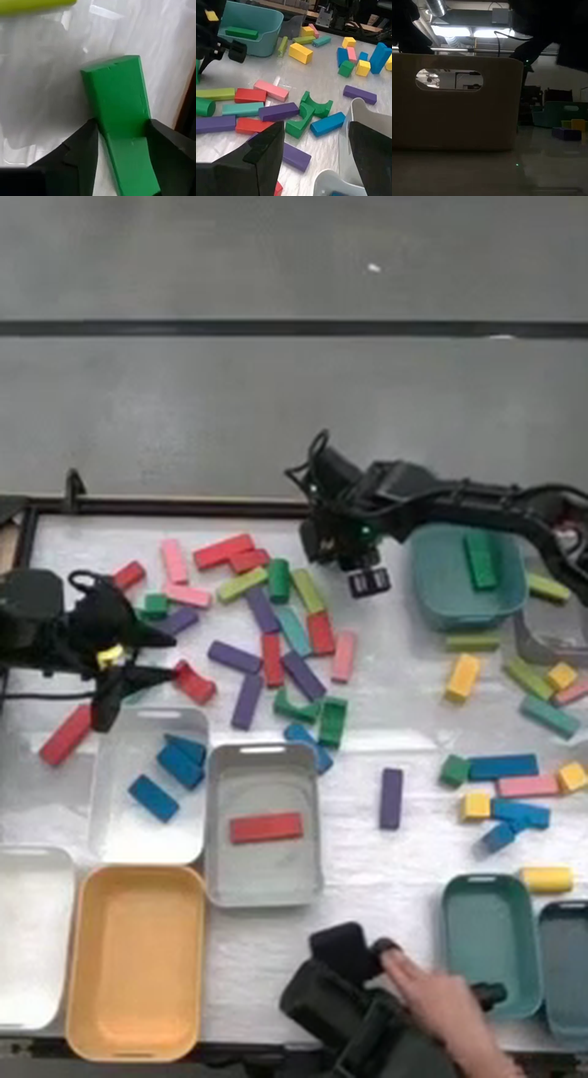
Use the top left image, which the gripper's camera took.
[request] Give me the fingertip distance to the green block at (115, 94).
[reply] Something like 2.7 cm.
